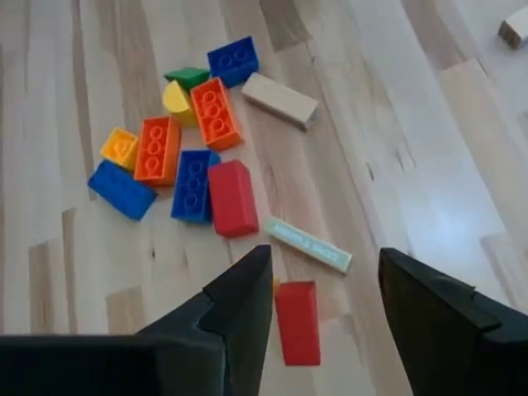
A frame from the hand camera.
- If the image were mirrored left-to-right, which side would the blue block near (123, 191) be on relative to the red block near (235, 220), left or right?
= right
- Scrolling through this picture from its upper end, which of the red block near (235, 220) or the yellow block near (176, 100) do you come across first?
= the yellow block
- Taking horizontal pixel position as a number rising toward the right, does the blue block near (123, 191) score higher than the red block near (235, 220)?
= no
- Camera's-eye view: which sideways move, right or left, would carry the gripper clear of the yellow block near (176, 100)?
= right
